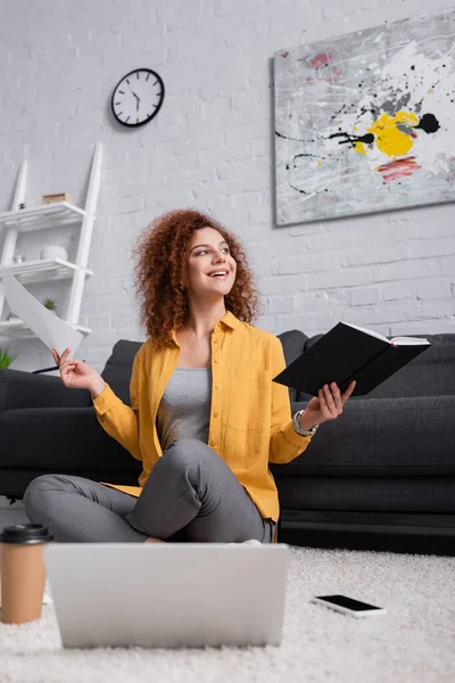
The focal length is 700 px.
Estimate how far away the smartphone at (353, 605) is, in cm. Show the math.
Edges: (314, 596), (383, 614)
True size across the view ~ 12.0 cm
Size in pixels = sqrt((383 - 314)**2 + (614 - 596)**2) = 71 px
Depth = focal length * true size / size in pixels = 700 * 12.0 / 71 = 118.3 cm
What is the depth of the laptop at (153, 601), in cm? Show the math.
Edges: (51, 596), (285, 595)
True size across the view ~ 27.9 cm
Size in pixels = sqrt((285 - 51)**2 + (596 - 595)**2) = 234 px
Depth = focal length * true size / size in pixels = 700 * 27.9 / 234 = 83.5 cm
